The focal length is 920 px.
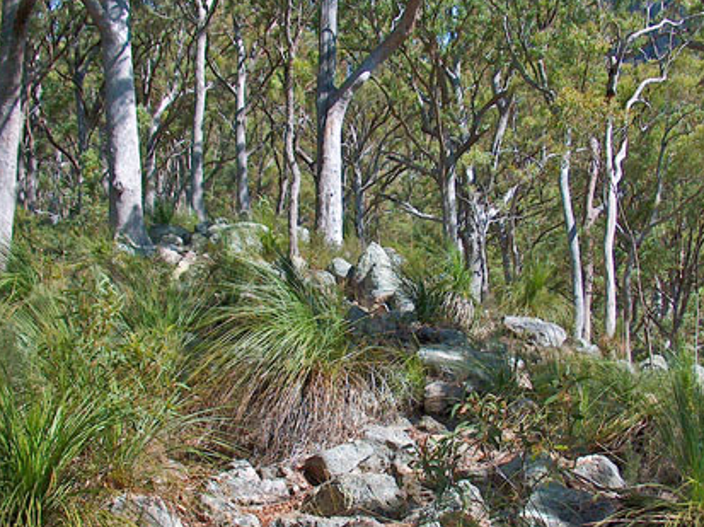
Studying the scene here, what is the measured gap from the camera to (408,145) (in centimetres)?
3026

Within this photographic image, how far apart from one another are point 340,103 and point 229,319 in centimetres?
852

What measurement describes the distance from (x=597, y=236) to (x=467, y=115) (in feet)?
15.0

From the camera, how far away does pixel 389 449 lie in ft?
20.2

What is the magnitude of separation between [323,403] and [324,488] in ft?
3.05

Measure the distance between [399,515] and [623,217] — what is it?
18116mm

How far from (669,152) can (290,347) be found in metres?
17.4

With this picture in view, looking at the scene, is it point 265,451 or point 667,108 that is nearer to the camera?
point 265,451

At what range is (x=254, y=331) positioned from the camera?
6.47 meters

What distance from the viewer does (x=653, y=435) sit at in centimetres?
603

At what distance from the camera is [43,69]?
21516 millimetres

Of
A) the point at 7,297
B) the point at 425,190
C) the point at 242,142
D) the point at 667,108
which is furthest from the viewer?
the point at 425,190

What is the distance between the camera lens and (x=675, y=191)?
74.7ft

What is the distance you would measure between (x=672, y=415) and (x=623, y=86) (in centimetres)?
1524

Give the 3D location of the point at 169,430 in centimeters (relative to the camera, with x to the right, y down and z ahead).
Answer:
(-106, 97, 532)

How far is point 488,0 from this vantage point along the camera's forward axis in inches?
746

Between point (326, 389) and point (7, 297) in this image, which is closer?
point (326, 389)

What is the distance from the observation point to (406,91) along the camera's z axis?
25.3 m

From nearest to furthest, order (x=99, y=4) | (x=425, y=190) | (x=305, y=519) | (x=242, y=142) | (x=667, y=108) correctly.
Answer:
(x=305, y=519) < (x=99, y=4) < (x=667, y=108) < (x=242, y=142) < (x=425, y=190)

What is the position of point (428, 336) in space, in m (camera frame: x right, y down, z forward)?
(0.69, 0.66, 8.22)

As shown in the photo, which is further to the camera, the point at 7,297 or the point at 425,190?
the point at 425,190

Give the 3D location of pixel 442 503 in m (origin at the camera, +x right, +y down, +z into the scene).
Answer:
(0.48, 1.27, 4.81)

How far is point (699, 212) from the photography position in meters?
22.9
